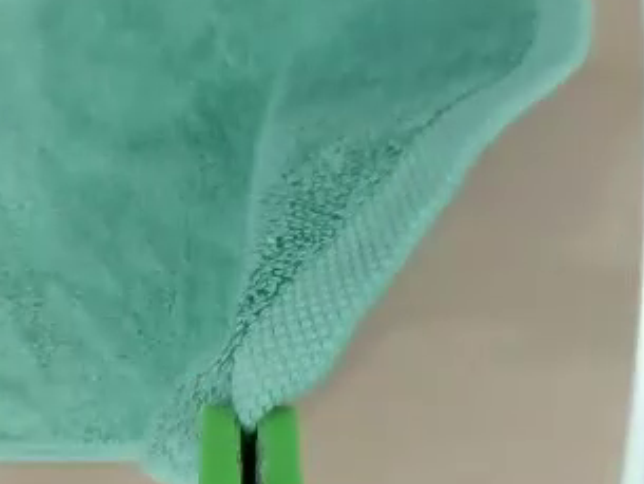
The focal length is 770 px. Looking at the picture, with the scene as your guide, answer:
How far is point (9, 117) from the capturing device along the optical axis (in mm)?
287

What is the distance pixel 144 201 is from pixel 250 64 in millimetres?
69

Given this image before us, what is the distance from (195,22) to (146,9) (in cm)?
2.0

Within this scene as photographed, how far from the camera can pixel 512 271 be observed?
322 millimetres

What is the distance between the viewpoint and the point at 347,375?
314mm

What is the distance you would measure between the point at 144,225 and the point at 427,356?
12.9cm

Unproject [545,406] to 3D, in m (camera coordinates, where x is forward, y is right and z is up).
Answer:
(0.329, 0.101, -0.073)

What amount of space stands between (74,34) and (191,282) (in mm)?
110

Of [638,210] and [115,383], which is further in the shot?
[638,210]

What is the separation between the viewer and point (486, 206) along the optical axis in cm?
31.8

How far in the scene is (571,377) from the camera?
0.329 m

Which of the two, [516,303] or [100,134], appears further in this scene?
[516,303]

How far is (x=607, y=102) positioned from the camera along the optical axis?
323mm

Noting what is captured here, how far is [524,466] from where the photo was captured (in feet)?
1.080

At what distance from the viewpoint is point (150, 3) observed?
29.1 cm

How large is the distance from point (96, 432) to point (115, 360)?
0.032m

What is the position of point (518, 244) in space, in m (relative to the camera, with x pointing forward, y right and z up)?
(0.321, 0.084, -0.001)

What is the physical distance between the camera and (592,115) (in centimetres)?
32.3

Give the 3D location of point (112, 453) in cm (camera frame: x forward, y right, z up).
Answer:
(30.2, -8.6, -8.8)

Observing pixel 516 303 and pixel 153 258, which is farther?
pixel 516 303

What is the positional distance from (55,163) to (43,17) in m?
0.060
